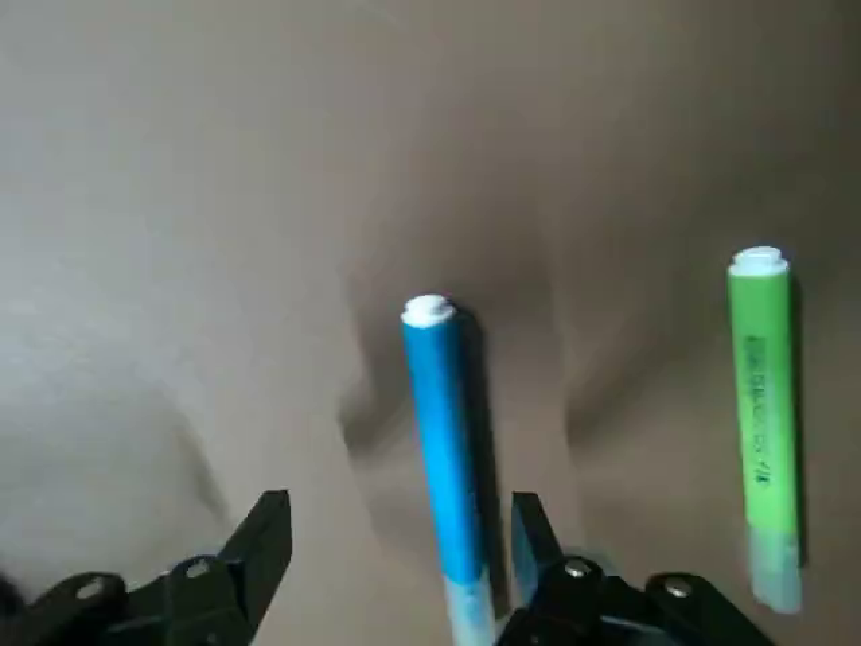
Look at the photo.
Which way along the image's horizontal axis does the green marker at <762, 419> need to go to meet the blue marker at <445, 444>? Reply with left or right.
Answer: Left.
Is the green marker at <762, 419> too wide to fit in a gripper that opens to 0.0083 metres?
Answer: Yes.
